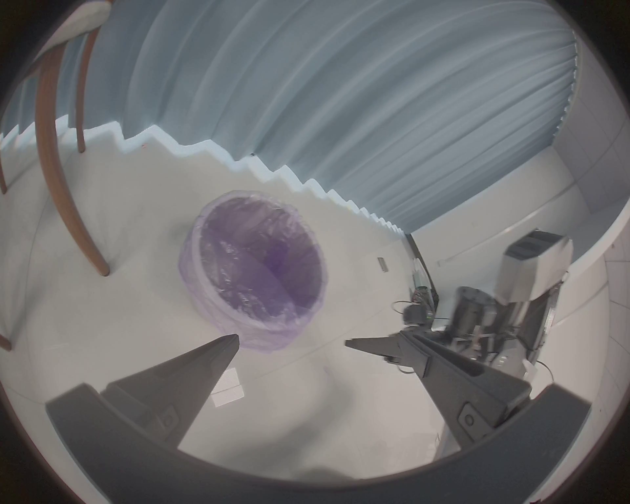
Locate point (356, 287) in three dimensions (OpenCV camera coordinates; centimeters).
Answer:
(20.3, 17.5, 81.3)

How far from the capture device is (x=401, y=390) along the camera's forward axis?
2.278ft

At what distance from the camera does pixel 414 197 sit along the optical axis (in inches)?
53.02

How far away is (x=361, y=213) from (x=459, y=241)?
165.6 centimetres

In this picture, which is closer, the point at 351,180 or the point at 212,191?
the point at 212,191

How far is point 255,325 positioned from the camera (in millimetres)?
184

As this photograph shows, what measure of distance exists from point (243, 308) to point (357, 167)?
0.93 meters

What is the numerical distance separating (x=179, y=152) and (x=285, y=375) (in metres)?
0.78

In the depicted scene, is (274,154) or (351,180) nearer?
(274,154)

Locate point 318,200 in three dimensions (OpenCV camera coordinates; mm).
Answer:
(17, -291, 940)

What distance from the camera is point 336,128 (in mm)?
626

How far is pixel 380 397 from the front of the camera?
574 millimetres

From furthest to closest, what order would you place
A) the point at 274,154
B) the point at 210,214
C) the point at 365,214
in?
the point at 365,214 → the point at 274,154 → the point at 210,214

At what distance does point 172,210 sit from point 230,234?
258 mm

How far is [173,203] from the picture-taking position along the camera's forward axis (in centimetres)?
37.6

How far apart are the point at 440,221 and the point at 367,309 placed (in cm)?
201.7

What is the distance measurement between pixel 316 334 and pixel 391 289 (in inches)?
31.24

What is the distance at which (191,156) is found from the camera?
0.47 meters

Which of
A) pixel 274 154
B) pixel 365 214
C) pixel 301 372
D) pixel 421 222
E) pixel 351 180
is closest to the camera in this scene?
pixel 301 372

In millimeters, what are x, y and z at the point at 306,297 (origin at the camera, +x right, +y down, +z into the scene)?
(-14, 75, 279)

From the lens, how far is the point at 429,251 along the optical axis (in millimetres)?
2127

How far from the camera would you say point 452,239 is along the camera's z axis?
75.56 inches

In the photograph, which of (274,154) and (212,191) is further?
(274,154)
